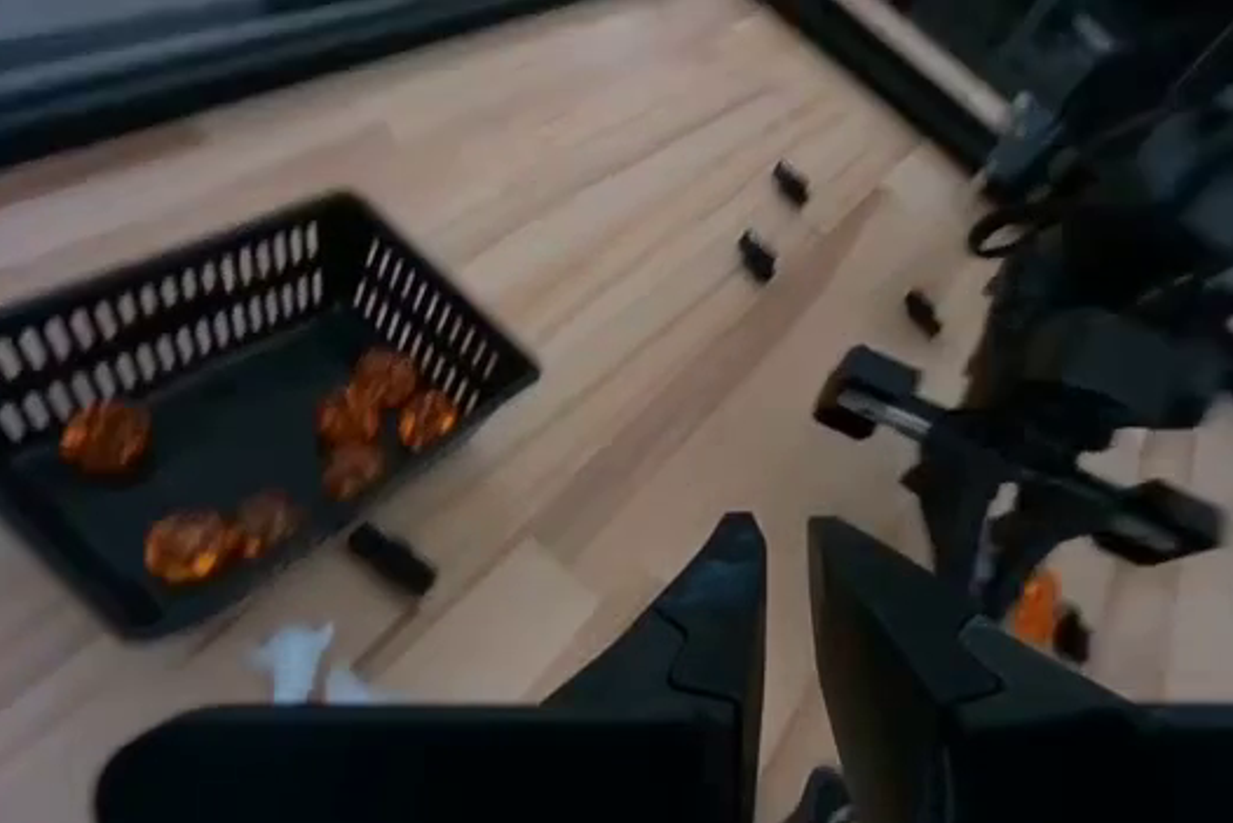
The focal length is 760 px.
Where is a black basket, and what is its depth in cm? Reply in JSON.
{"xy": [221, 331], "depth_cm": 28.7}
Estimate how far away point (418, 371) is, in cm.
32.2
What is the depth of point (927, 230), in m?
0.590
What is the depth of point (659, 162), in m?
0.489
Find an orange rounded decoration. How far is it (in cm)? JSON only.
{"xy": [106, 432], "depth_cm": 25.6}
